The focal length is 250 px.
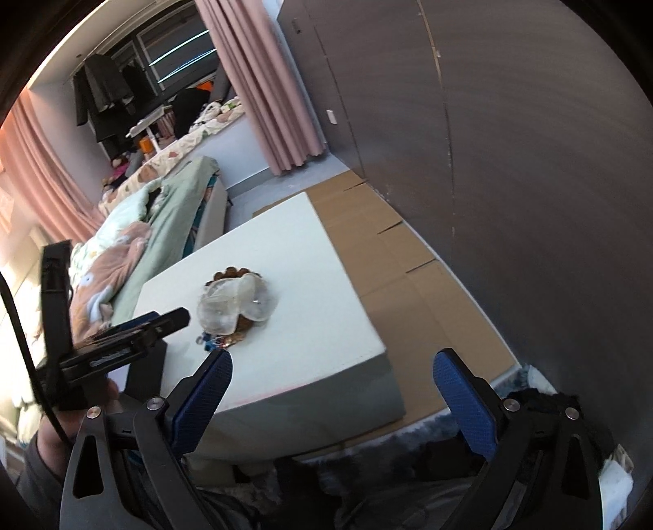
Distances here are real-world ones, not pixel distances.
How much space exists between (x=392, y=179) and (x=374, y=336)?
84.4 cm

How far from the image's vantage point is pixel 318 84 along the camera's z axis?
42.61 inches

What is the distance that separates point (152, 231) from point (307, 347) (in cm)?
83.2

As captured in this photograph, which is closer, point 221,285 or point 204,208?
point 221,285

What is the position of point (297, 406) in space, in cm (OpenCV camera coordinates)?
(-3.5, 13.3, 24.2)

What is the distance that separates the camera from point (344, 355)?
0.721 feet

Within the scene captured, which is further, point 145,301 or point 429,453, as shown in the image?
point 145,301

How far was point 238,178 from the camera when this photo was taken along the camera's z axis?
170.4cm

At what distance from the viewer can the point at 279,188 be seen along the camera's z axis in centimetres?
160.4

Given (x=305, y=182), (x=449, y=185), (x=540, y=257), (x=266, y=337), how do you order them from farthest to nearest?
(x=305, y=182) → (x=449, y=185) → (x=540, y=257) → (x=266, y=337)

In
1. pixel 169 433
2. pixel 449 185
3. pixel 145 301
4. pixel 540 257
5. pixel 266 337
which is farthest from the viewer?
pixel 449 185

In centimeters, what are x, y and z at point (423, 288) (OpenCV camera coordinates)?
(28.9, 2.4, 74.5)

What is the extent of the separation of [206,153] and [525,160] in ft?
6.042

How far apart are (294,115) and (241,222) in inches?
31.84

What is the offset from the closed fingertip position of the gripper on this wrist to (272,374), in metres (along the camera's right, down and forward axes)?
(-0.058, 0.056, 0.102)

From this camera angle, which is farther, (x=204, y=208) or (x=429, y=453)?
(x=204, y=208)

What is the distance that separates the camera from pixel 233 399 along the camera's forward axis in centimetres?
22.4

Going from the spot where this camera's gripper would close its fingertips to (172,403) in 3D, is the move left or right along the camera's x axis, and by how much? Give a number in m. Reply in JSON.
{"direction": "left", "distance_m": 0.055}

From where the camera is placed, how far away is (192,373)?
268mm

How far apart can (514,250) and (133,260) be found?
989mm

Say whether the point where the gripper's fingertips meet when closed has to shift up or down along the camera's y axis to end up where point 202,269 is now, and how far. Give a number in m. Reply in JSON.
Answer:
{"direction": "up", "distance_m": 0.056}

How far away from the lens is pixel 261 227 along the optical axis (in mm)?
429

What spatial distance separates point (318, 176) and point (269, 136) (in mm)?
440

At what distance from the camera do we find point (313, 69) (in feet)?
3.260

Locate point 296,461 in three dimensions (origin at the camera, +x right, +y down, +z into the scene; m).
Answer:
(-0.084, 0.444, 0.496)

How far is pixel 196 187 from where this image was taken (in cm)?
106.5

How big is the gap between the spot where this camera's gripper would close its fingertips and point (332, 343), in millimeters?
106
